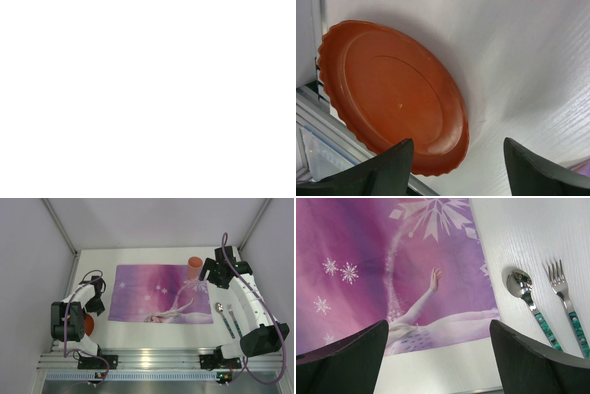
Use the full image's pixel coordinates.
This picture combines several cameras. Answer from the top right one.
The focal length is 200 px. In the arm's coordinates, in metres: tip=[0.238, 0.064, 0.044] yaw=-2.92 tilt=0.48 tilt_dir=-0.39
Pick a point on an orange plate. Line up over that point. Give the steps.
Orange plate: pixel (394, 93)
Going straight down, the gripper lands at: (469, 124)
Gap right in the image ≈ -0.085 m
Gap up in the image ≈ 0.011 m
Image right, in the arm's axes = (cos(yaw), sin(yaw)) = (cos(-2.92), sin(-2.92)) = (-0.976, -0.220)
Image up, in the arm's axes = (-sin(yaw), cos(yaw)) = (0.220, -0.976)
Move = gap right × image right + gap up × image up = -0.085 × (-0.976, -0.220) + 0.011 × (0.220, -0.976) = (0.085, 0.008) m
Goal = tip + move = (0.238, 0.064) + (0.085, 0.008) = (0.323, 0.072) m
Length of the move = √(0.085² + 0.008²) = 0.085 m
Lined up before the move (within 0.02 m)? 0.085 ≥ 0.02, so no
